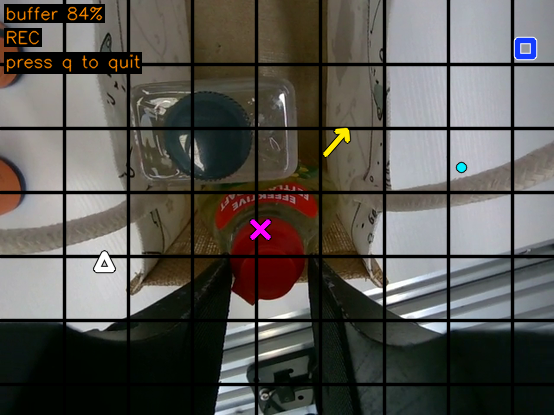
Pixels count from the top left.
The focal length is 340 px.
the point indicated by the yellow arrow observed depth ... 227 millimetres
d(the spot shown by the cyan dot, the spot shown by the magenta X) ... 265 millimetres
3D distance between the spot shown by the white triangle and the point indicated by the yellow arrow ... 273 millimetres
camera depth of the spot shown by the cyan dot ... 323 millimetres
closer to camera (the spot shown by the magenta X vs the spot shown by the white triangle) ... the spot shown by the magenta X
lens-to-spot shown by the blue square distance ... 292 millimetres
